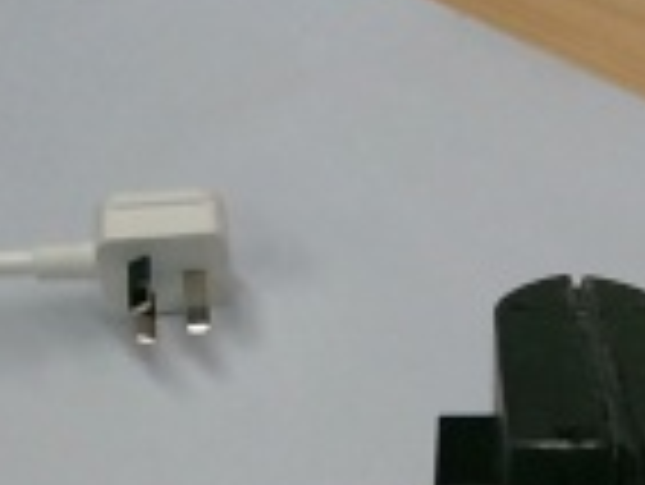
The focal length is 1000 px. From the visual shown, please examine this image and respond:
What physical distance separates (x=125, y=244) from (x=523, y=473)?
0.212 metres

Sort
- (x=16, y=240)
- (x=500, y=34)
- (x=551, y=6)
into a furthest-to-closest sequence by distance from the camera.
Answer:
(x=551, y=6) → (x=500, y=34) → (x=16, y=240)

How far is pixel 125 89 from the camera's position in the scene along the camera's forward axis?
0.393 meters

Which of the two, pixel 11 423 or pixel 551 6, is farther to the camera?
pixel 551 6

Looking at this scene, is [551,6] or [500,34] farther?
[551,6]

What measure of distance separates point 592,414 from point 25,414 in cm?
23.0

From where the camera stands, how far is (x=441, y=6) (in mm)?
409

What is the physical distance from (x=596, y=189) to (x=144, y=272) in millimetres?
144

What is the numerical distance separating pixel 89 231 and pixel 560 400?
27.1cm

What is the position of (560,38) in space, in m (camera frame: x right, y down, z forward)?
(0.101, -0.086, 0.414)

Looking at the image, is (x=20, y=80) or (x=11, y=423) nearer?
(x=11, y=423)

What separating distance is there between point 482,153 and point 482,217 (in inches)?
1.26

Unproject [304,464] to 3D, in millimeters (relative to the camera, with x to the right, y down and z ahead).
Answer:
(-4, 57, 256)

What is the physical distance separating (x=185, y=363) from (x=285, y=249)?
0.051 metres

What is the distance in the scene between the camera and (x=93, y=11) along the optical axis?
43.9cm

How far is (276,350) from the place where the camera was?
0.286m

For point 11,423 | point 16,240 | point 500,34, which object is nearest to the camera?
point 11,423

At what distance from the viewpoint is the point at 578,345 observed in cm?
9.1

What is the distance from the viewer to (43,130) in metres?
0.380

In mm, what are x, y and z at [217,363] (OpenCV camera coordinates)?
(-28, 34, 286)

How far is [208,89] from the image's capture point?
1.267 ft

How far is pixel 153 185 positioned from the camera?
0.348m

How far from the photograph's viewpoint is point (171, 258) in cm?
28.4
